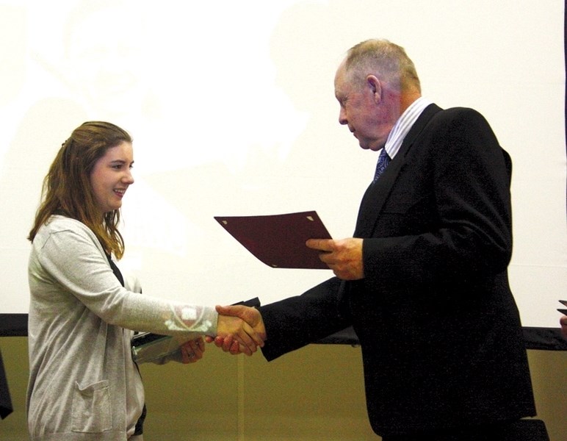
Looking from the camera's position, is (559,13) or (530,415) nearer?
(530,415)

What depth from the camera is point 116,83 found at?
10.2 ft

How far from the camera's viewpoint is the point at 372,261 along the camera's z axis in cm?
162

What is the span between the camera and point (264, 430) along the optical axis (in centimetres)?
324

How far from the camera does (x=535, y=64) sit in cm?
305

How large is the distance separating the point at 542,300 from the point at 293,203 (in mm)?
1173

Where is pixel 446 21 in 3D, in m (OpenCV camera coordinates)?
(0.75, -0.91, 3.08)

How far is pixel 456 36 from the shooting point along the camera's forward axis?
10.1 ft

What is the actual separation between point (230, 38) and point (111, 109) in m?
0.64

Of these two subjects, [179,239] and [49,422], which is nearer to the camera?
[49,422]

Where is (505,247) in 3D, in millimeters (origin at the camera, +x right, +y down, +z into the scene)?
(507, 61, 1537)

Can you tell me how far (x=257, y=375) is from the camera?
325 centimetres

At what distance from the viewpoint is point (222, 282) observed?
9.95 feet

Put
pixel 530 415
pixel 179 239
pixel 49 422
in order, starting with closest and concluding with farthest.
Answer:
pixel 530 415, pixel 49 422, pixel 179 239

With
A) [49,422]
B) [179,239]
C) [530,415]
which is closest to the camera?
[530,415]

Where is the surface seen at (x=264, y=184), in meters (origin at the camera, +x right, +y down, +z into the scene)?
(-0.09, -0.17, 3.06)

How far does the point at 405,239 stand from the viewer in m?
1.62

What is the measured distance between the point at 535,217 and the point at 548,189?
14 cm

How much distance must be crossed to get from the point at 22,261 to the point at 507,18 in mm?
2467

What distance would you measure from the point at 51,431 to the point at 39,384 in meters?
0.15

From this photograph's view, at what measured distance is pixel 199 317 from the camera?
2260 millimetres

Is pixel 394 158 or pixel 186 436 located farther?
pixel 186 436

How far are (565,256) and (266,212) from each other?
1.33 meters
